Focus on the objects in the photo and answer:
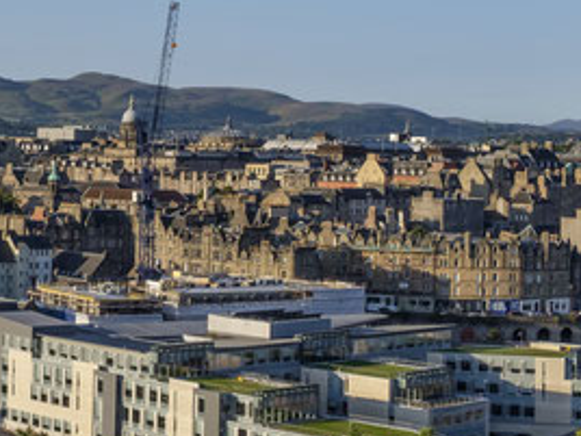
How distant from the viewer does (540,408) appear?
68169mm

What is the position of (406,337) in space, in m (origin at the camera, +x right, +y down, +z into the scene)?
(4.02, 4.15, 73.50)

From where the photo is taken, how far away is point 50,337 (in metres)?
72.1

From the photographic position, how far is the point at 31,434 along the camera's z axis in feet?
86.5

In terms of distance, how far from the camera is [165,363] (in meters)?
65.9

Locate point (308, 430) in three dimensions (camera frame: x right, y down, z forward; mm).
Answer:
(544, 5883, 59063)

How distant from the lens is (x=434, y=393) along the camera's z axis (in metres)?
63.8

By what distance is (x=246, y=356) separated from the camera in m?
67.5

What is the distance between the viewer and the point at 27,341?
7354 cm

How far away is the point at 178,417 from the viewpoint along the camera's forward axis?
6392 cm

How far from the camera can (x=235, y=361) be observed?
6721 cm
